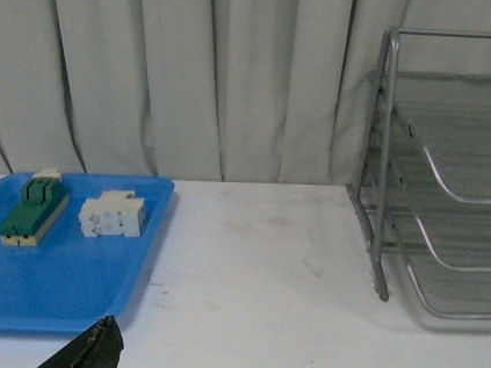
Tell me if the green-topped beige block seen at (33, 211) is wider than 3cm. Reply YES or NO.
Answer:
YES
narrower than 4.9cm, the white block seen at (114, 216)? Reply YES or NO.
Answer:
NO
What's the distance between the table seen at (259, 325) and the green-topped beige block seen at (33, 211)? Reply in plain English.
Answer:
Around 34.7cm, point to point.
